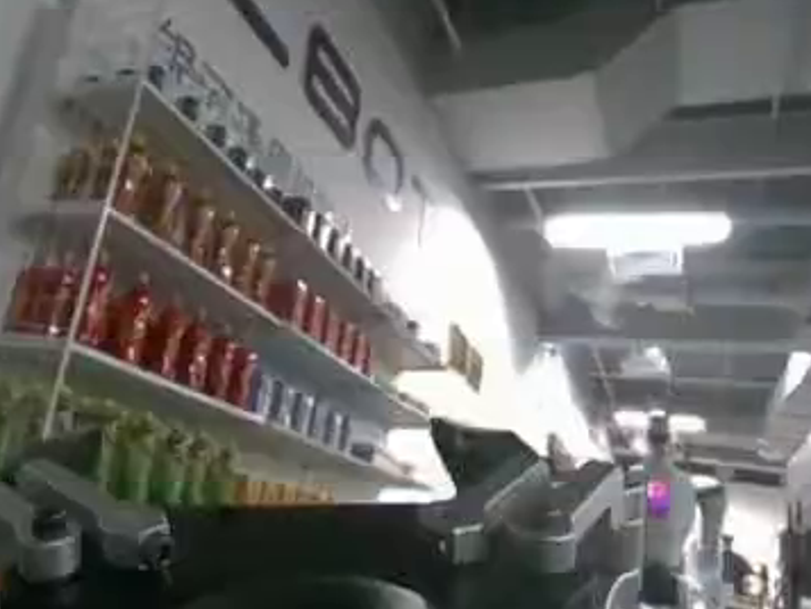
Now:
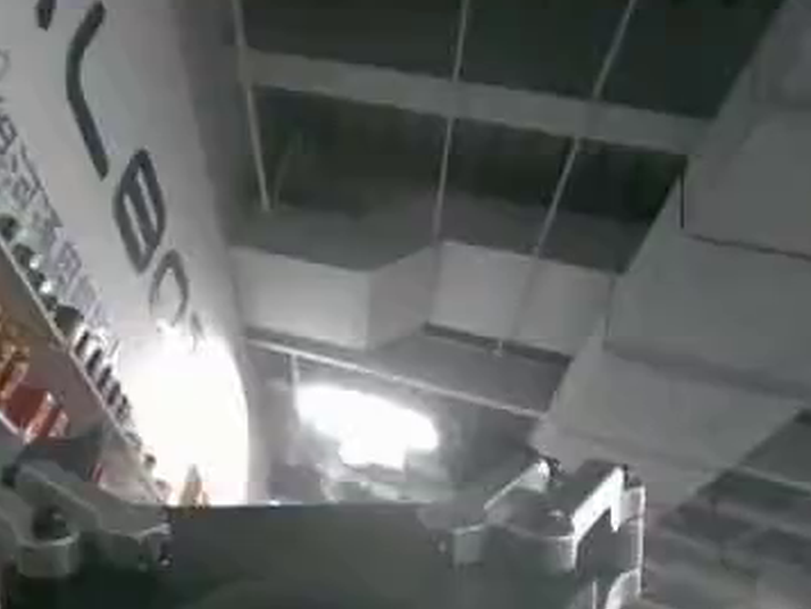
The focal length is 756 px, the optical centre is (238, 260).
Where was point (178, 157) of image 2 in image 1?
[352, 22]
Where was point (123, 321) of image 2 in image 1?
[347, 201]
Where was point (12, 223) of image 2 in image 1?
[220, 131]
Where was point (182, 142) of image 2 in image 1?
[353, 4]
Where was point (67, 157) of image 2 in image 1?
[246, 57]
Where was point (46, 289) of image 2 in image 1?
[269, 185]
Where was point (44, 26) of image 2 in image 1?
out of view
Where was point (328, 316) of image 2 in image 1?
[558, 135]
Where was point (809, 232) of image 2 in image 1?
out of view
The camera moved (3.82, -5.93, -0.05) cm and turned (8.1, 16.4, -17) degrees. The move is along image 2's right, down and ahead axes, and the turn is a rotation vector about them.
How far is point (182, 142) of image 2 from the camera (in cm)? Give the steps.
Same point in image 1: (353, 4)
Lens distortion: small
Corrected for the turn = (353, 4) rotated by (-8.1, -16.4, 17) degrees = (189, 131)
Parallax in y = 131 - 142 = -11 px
Pixels from centre = 131 - 260 = -129 px
Depth = (focal length * move down - pixels from centre * move ahead) / parallax = (756 * (-5.93) - (-129) * (-0.05)) / (-11) = (-4483.08 - 6.45) / (-11) = -4489.53 / (-11) = 408.1 cm
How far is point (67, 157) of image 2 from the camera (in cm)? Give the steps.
Same point in image 1: (246, 57)
Lens distortion: small
Corrected for the turn = (246, 57) rotated by (-8.1, -16.4, 17) degrees = (75, 142)
Parallax in y = 142 - 157 = -15 px
Pixels from centre = 142 - 260 = -118 px
Depth = (focal length * move down - pixels from centre * move ahead) / parallax = (756 * (-5.93) - (-118) * (-0.05)) / (-15) = (-4483.08 - 5.9) / (-15) = -4488.98 / (-15) = 299.3 cm
